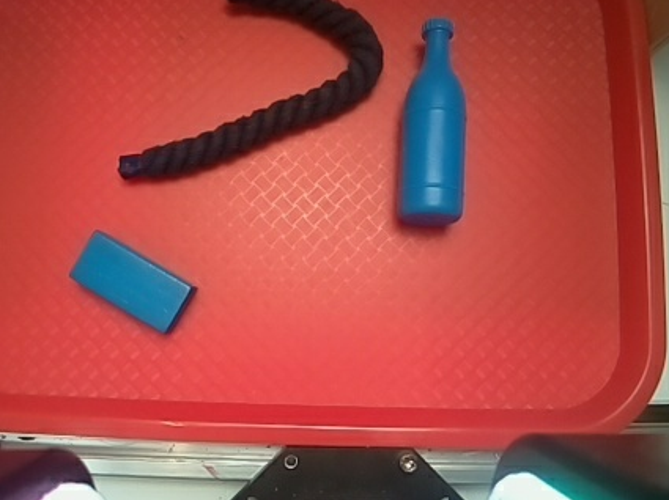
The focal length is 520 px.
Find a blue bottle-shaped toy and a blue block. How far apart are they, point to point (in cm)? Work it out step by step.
Blue bottle-shaped toy: pixel (432, 123), depth ≈ 27.3 cm
Blue block: pixel (131, 282), depth ≈ 28.3 cm
Gap across the image ≈ 18.2 cm
Depth gap = 28.3 − 27.3 = 1.0 cm
Distance = √(gap across the image² + depth gap²) = √(18.2² + 1.0²) = 18.2 cm
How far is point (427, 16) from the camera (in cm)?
30.0
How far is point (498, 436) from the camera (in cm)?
27.0
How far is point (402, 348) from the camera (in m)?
0.29
